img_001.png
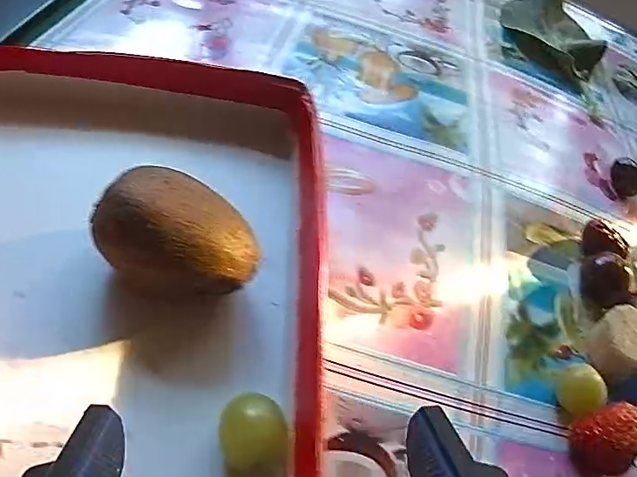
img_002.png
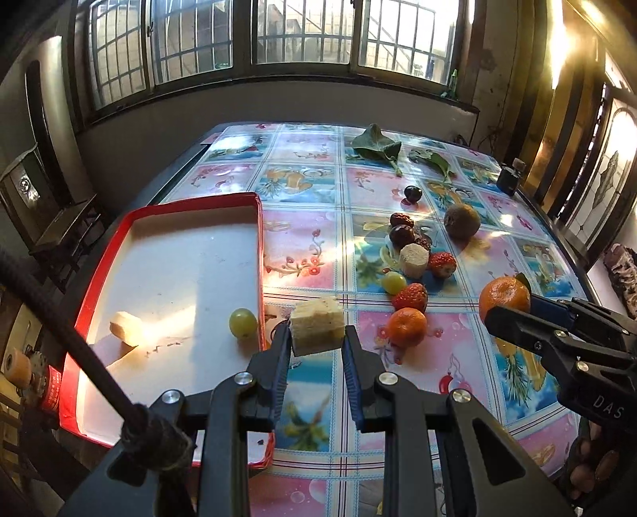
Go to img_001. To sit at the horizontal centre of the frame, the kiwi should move right.
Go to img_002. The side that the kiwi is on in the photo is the right.
